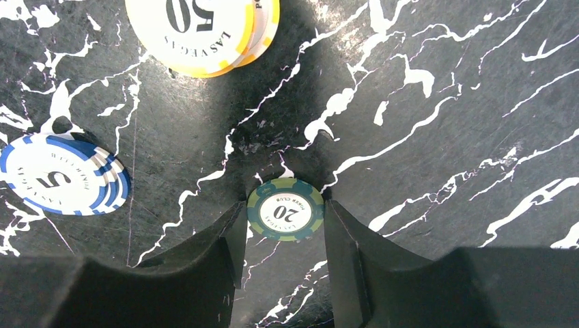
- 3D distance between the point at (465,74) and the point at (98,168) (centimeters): 15.9
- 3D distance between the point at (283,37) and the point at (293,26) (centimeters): 0.5
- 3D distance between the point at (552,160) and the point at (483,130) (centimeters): 4.8
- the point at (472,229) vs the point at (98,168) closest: point at (98,168)
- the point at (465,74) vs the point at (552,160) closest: point at (465,74)
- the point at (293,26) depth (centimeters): 10.8
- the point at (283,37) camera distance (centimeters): 11.0
